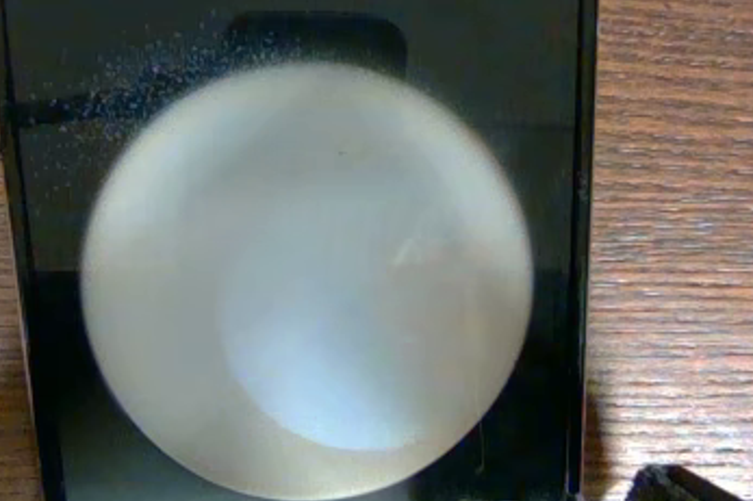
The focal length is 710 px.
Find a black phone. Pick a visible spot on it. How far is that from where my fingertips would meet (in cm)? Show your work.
Where the fingertips would meet: at (311, 498), depth ≈ 9.5 cm
Black phone: at (298, 291), depth ≈ 8.9 cm
Forward = object depth − fingertip depth = 8.9 − 9.5 = -0.6 cm
Right of the fingertips ≈ -0.2 cm
Down from the fingertips ≈ -2.8 cm
Total distance = √(forward² + right² + down²) = √((-0.6)² + (-0.2)² + (-2.8)²) = 2.9 cm
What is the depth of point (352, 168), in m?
0.086
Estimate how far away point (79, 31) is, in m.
0.081
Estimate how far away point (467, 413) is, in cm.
9.3
